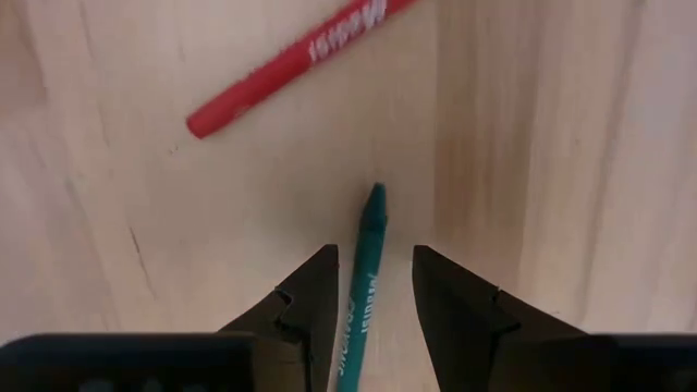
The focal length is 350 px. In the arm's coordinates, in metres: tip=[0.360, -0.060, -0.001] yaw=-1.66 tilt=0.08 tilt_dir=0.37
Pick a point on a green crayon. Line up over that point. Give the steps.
Green crayon: at (365, 276)
Spot straight below the gripper: (379, 256)
Error right in the image ≈ -0.004 m
Error up in the image ≈ -0.006 m
Image right, in the arm's axes = (cos(yaw), sin(yaw)) = (cos(-1.66), sin(-1.66)) = (-0.089, -0.996)
Image up, in the arm's axes = (-sin(yaw), cos(yaw)) = (0.996, -0.089)
Move = error right × image right + error up × image up = -0.004 × (-0.089, -0.996) + (-0.006) × (0.996, -0.089) = (-0.006, 0.005) m
Goal = tip + move = (0.360, -0.060) + (-0.006, 0.005) = (0.354, -0.055) m
Distance to move = √((-0.006)² + 0.005²) = 0.008 m
Lined up before the move (within 0.02 m)? 0.008 < 0.02, so yes
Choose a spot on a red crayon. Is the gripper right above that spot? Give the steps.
Red crayon: at (294, 66)
Spot straight below the gripper: (379, 256)
Error right in the image ≈ -0.024 m
Error up in the image ≈ 0.056 m
Image right, in the arm's axes = (cos(yaw), sin(yaw)) = (cos(-1.66), sin(-1.66)) = (-0.089, -0.996)
Image up, in the arm's axes = (-sin(yaw), cos(yaw)) = (0.996, -0.089)
Move = error right × image right + error up × image up = -0.024 × (-0.089, -0.996) + 0.056 × (0.996, -0.089) = (0.058, 0.019) m
Goal = tip + move = (0.360, -0.060) + (0.058, 0.019) = (0.418, -0.041) m
Distance to move = √(0.058² + 0.019²) = 0.061 m
Lined up (within 0.02 m)? 0.061 ≥ 0.02, so no
